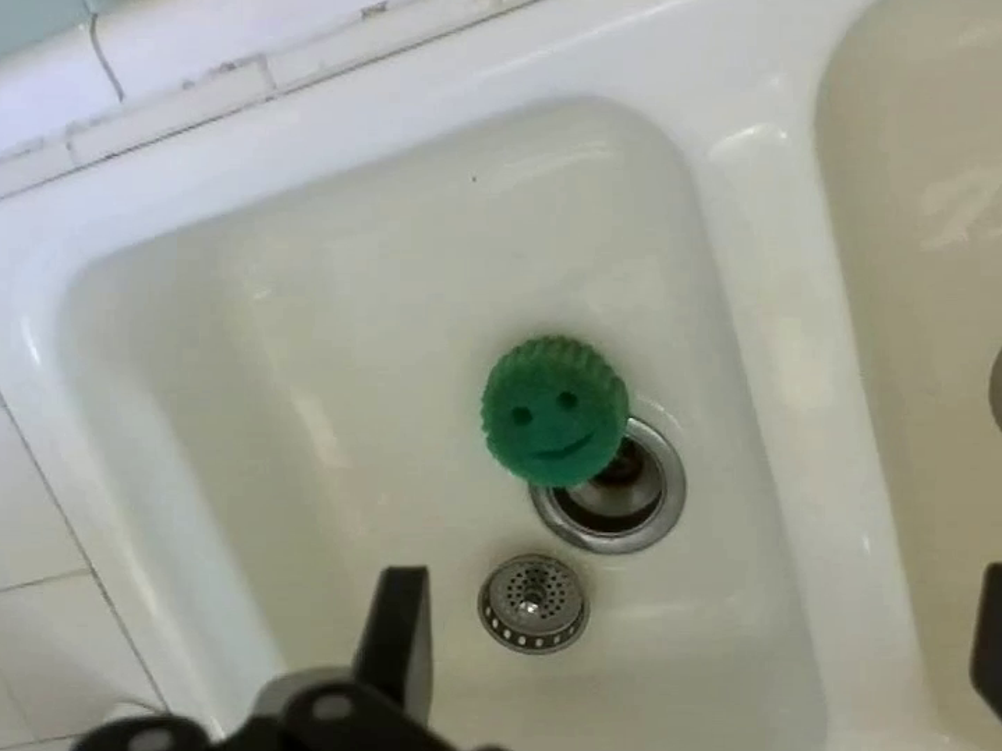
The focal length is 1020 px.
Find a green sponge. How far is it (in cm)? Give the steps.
Location: (558, 396)
Edge pixels: (531, 484), (576, 340)
Size in pixels = √((576 − 531)² + (484 − 340)²) = 151 px
Real size ≈ 10.1 cm
Distance from the camera = focal length × real size / size in pixels = 1020 × 10.1 / 151 = 68.2 cm
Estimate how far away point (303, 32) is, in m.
0.44
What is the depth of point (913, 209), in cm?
60.7
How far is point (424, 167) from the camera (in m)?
0.65
